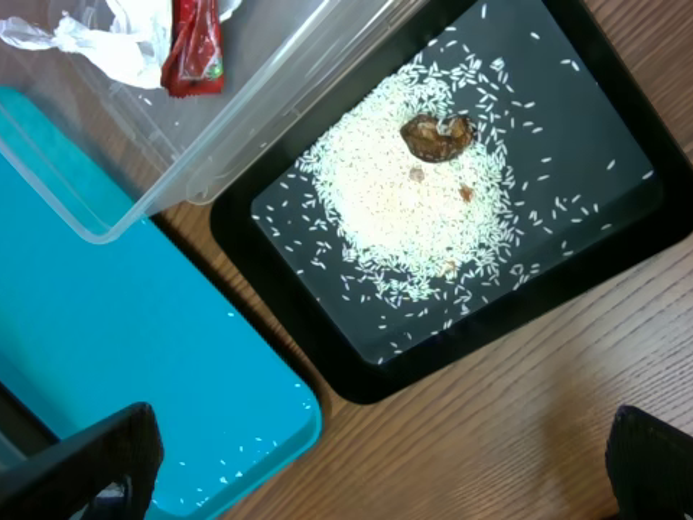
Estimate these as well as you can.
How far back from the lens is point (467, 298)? Roughly 335 mm
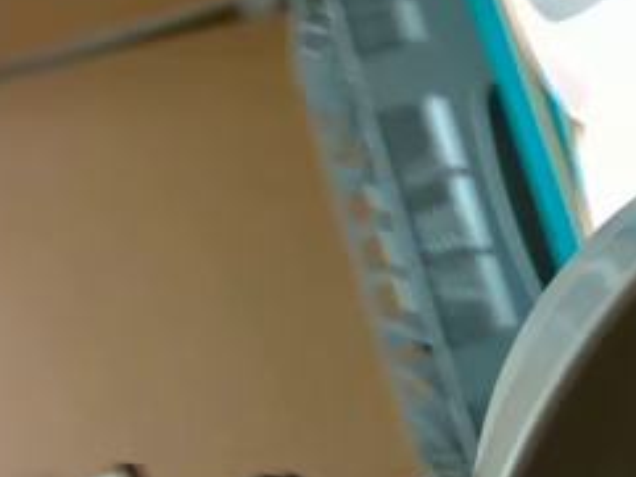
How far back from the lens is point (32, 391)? Roughly 1172 mm
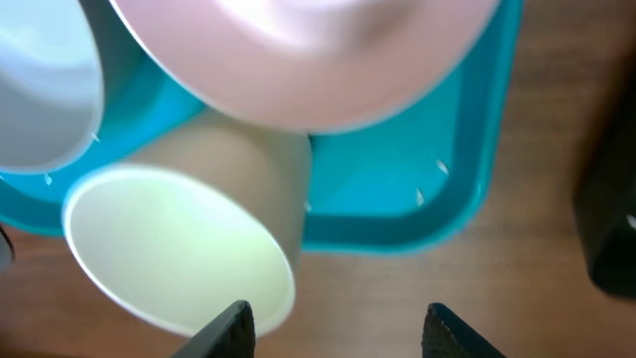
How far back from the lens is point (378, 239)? Roughly 205 mm
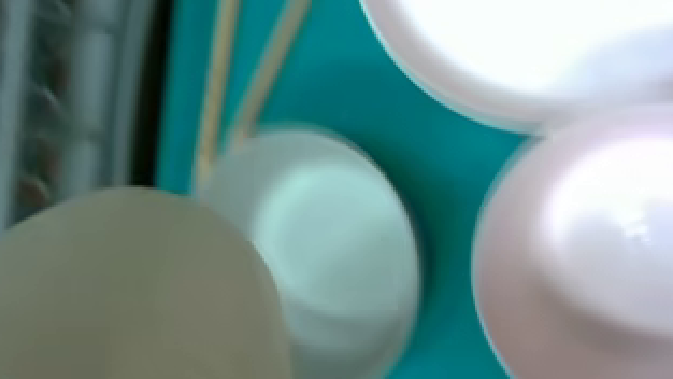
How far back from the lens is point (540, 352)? Roughly 268 mm
